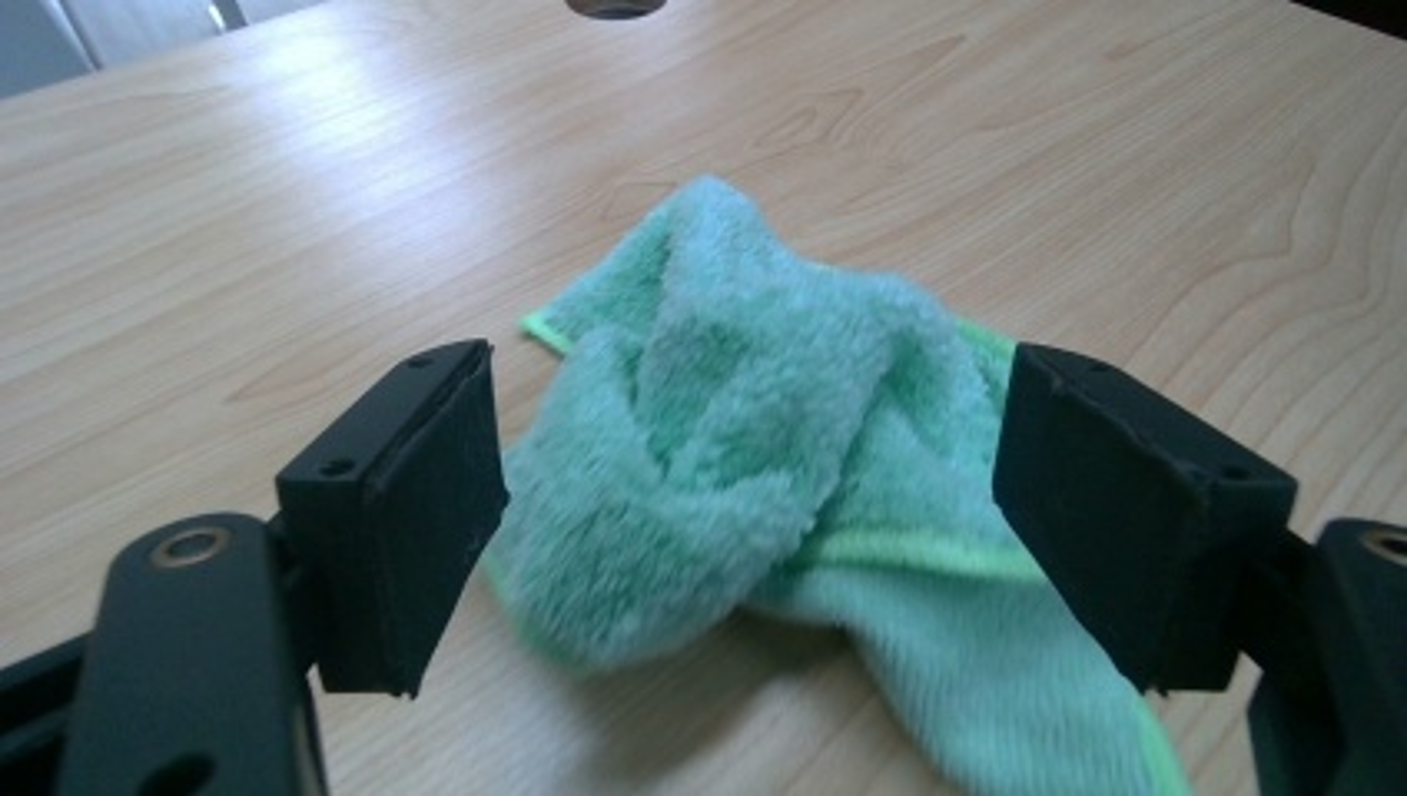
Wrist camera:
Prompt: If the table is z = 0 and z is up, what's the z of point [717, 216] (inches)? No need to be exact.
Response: 2

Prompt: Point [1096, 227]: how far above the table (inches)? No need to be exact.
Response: 0

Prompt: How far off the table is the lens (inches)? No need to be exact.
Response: 6

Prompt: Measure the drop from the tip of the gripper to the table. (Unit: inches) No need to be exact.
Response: 3

